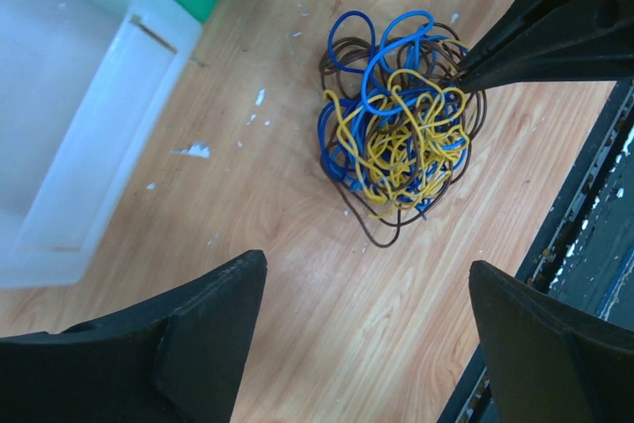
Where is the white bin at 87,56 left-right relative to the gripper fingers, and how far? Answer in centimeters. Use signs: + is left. 12.6
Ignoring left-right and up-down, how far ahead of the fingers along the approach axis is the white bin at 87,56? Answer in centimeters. 7.8
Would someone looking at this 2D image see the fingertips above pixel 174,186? no
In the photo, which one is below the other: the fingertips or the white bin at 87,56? the fingertips
